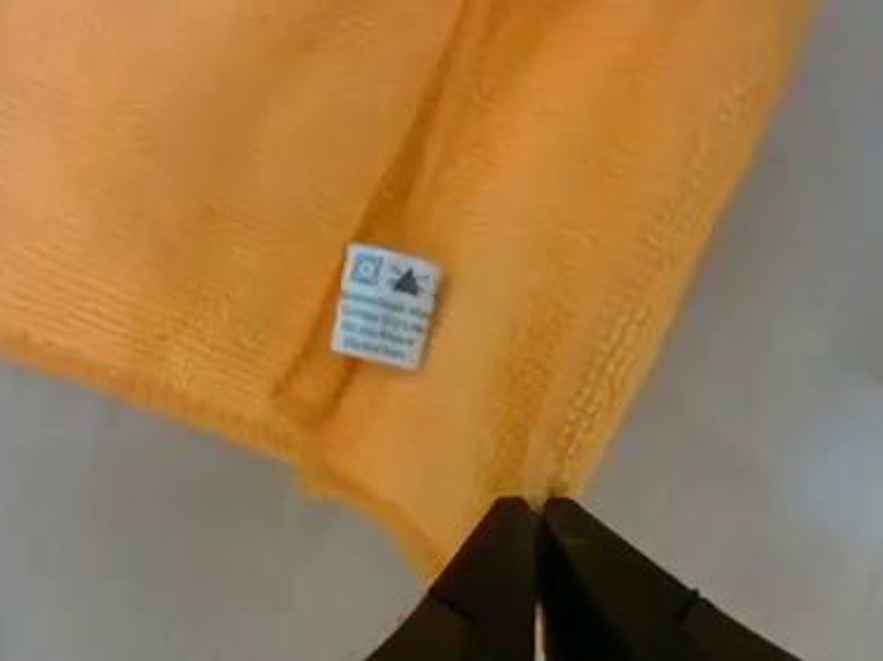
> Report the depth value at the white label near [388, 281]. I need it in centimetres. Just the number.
14.0
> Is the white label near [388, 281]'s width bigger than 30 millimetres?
no
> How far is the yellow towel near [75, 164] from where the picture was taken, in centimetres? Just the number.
13.3
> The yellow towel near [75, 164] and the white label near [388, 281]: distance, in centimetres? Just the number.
5.9
